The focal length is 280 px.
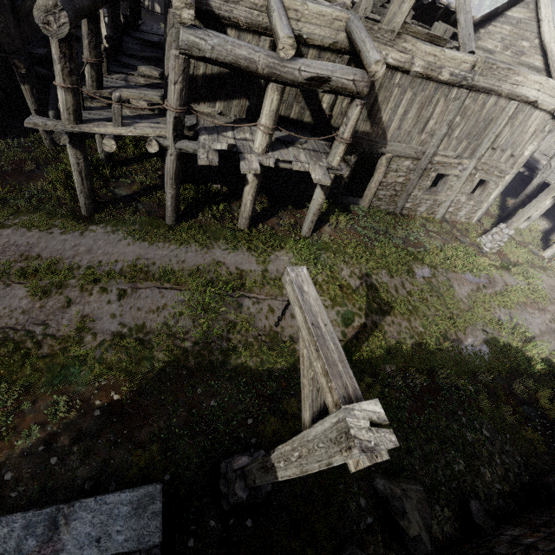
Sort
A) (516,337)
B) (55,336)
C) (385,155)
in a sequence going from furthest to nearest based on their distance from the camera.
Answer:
(385,155), (516,337), (55,336)

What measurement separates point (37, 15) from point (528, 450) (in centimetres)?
1458

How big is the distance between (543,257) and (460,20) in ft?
39.2

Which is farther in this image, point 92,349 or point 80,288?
point 80,288

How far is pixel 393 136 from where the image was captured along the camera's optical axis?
10.5 metres

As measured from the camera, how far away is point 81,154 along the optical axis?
23.5 ft

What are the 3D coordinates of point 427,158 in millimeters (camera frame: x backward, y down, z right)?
(-11203, -4814, 6039)

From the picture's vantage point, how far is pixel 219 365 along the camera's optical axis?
21.5ft

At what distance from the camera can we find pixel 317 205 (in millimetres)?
9398

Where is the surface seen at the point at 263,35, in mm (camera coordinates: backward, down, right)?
(-7703, -6704, -397)

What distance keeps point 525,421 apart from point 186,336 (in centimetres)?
961

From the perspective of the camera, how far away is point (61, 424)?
519 centimetres

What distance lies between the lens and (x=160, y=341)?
638 cm

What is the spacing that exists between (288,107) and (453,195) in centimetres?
887

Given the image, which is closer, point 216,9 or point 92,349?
point 92,349

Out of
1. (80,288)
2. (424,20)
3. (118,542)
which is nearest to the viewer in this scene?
(118,542)

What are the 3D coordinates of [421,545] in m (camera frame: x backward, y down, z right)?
(-5.20, 5.02, 2.69)

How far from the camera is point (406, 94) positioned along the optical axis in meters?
9.50

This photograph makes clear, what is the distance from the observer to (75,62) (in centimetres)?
598

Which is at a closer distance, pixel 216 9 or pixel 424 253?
pixel 216 9

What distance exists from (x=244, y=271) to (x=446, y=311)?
7.00 metres

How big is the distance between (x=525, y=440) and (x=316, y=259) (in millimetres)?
7498

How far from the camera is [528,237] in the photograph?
51.1 feet
